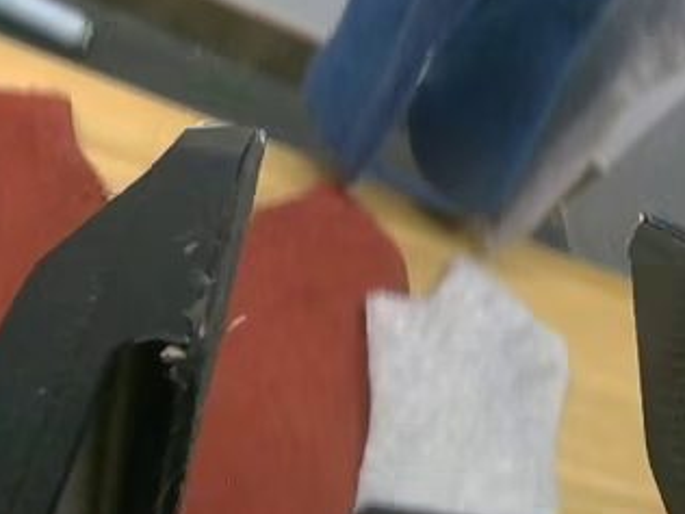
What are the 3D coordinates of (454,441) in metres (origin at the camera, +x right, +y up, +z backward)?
(0.039, -0.063, -0.303)

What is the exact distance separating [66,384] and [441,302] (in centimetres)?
28.0

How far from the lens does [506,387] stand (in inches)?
12.67

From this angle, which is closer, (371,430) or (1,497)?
(1,497)

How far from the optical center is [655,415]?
0.315ft

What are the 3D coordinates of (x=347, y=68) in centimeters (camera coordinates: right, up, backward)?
(0.2, 7.5, -33.3)

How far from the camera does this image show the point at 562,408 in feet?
1.06

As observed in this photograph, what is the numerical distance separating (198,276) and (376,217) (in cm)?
28.1

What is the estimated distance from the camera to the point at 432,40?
0.887 ft

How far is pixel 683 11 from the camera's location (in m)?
0.25

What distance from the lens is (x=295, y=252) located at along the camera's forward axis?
32.8 centimetres

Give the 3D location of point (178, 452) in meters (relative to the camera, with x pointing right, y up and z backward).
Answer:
(-0.013, -0.015, -0.069)

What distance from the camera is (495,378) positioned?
322 millimetres

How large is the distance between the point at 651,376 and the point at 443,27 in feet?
0.61

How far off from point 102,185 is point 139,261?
24.6 cm

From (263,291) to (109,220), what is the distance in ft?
0.80

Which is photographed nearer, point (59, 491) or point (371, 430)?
point (59, 491)

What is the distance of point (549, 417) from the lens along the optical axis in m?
0.32

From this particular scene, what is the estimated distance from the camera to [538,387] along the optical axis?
32.5 cm

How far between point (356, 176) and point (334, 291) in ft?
0.17
